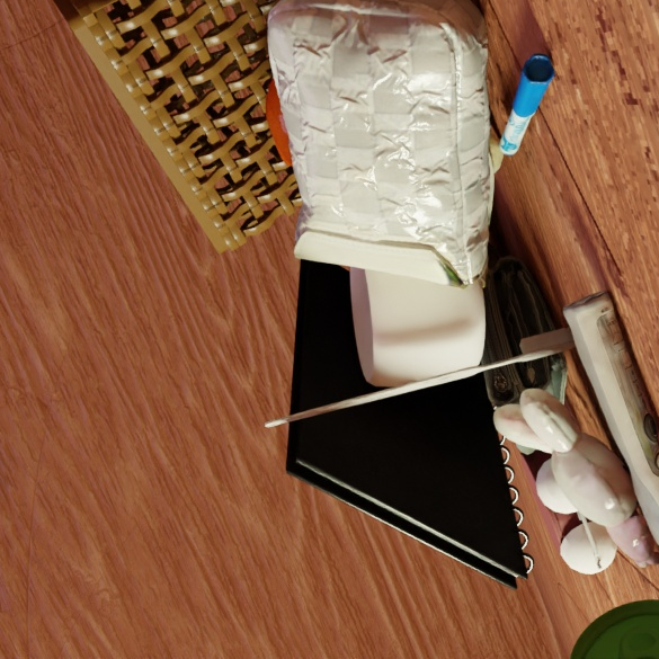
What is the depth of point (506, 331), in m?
0.668
